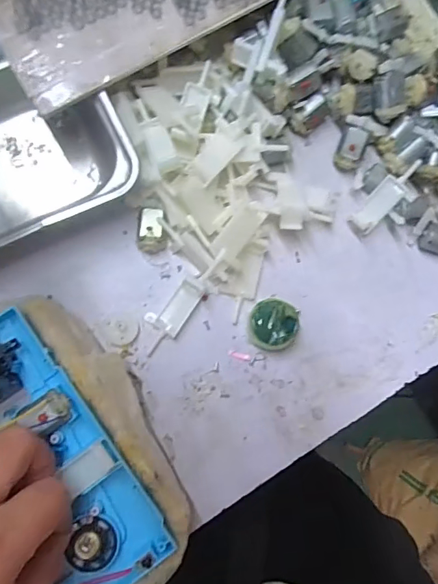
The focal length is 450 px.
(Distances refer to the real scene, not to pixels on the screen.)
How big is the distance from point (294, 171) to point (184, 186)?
0.09m

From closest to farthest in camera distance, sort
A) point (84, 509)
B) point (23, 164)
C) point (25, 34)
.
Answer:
1. point (84, 509)
2. point (25, 34)
3. point (23, 164)

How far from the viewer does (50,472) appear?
0.775 ft

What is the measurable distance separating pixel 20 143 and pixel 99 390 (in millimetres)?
178

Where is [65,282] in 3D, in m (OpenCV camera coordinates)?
(-0.105, -0.006, 0.310)

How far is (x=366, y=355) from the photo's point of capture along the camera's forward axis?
1.046 ft

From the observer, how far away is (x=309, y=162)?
0.34 m

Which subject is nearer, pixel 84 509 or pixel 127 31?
pixel 84 509

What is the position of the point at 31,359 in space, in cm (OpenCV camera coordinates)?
(-11.0, 4.0, 26.5)

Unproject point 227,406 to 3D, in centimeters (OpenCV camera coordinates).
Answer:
(0.5, 7.6, 30.2)

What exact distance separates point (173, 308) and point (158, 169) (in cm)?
9.1

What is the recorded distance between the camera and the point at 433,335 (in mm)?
324

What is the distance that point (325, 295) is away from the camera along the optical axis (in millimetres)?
321

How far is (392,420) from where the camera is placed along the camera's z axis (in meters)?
0.99

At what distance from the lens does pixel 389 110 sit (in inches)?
12.09

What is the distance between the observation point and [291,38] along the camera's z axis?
306mm

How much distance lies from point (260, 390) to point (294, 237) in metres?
0.11

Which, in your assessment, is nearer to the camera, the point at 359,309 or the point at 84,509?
the point at 84,509

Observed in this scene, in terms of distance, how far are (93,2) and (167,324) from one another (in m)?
0.21

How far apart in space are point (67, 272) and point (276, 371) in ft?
0.52

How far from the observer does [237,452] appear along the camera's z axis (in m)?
0.30

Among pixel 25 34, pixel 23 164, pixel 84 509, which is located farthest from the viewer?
pixel 23 164

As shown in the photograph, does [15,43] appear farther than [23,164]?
No
